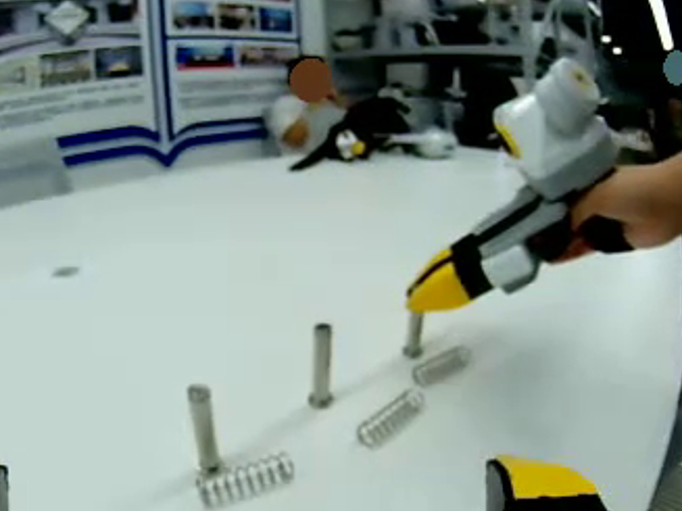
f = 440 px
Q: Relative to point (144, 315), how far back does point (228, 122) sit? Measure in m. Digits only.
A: 2.069
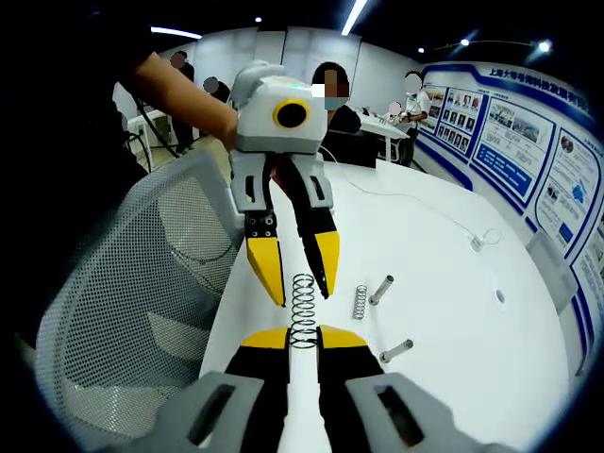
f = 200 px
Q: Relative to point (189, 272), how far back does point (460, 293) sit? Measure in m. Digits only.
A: 0.040
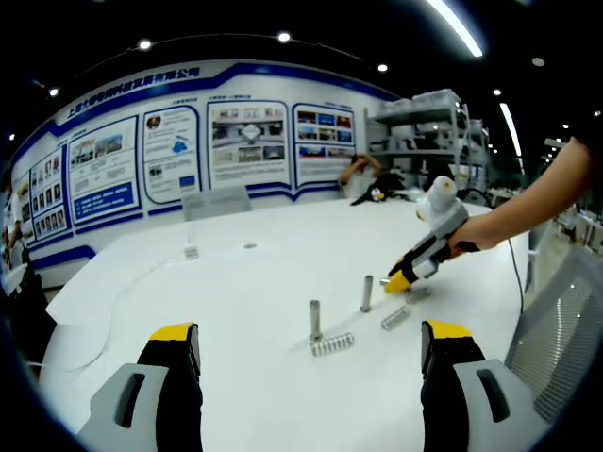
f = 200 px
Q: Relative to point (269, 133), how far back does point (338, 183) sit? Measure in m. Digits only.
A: 0.552
